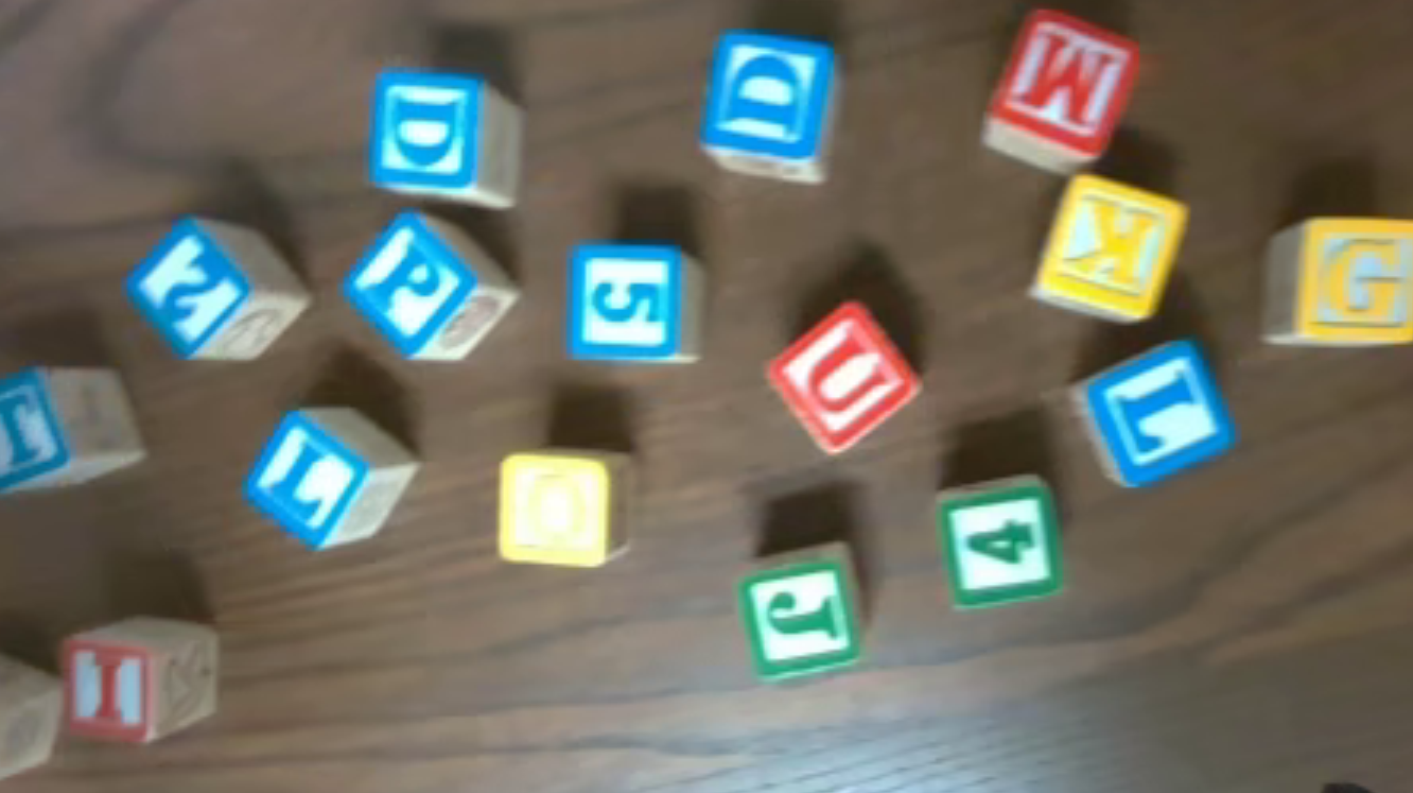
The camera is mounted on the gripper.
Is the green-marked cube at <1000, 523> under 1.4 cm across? no
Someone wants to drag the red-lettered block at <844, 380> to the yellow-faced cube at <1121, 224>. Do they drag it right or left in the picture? right
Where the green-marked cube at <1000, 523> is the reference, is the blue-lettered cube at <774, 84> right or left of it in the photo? left
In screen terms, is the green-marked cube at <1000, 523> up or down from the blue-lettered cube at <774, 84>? down
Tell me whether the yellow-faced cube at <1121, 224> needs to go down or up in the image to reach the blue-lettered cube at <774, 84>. up
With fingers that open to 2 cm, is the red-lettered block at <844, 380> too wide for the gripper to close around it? yes
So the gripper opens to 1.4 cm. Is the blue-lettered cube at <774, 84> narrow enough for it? no
